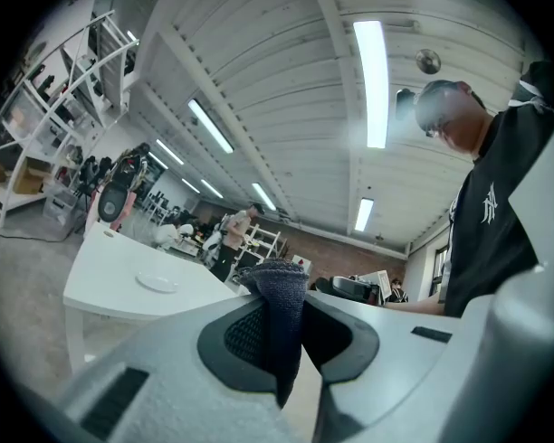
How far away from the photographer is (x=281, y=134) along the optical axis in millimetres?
2212

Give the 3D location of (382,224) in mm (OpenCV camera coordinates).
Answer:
(2745, 79, 3040)

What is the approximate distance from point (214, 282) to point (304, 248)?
4104 mm

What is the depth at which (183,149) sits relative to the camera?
4266mm

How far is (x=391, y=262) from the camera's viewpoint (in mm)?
3308

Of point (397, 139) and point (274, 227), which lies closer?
point (397, 139)

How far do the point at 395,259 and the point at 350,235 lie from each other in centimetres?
160.5

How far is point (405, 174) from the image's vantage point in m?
1.602

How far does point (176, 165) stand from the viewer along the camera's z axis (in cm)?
528.1

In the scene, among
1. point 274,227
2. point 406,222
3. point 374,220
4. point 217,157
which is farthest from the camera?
point 274,227

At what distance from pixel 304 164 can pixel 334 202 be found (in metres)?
1.331

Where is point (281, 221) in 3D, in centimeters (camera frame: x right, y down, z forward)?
(16.5, -1.9, 548.1)

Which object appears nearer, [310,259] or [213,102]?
[213,102]

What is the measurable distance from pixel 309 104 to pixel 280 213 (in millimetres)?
3891

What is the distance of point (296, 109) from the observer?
1660mm

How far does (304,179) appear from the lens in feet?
10.208

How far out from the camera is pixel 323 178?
108.71 inches
